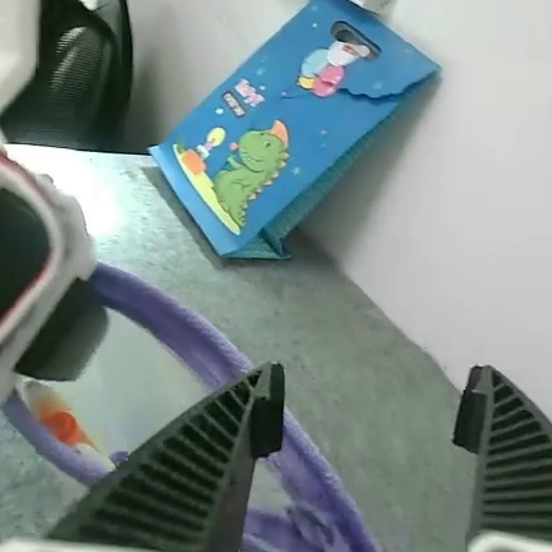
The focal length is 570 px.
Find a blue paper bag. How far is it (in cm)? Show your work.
Position in the image: (297, 125)
Edges: (198, 227), (373, 15)
Apparent size = √((373 - 198)² + (227 - 15)²) = 275 px
Real size ≈ 25.3 cm
Depth = focal length · real size / apparent size = 570 · 25.3 / 275 = 52.4 cm
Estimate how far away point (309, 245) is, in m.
0.581
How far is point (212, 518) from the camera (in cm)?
8.2
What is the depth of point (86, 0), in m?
0.603
